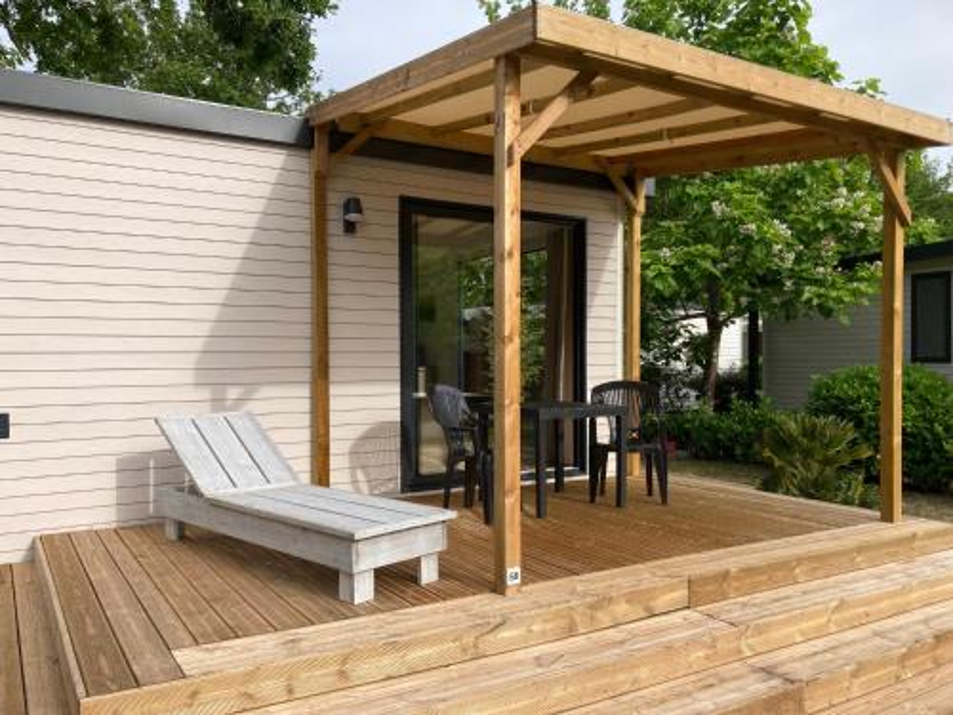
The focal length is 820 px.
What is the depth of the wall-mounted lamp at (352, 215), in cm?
511.7
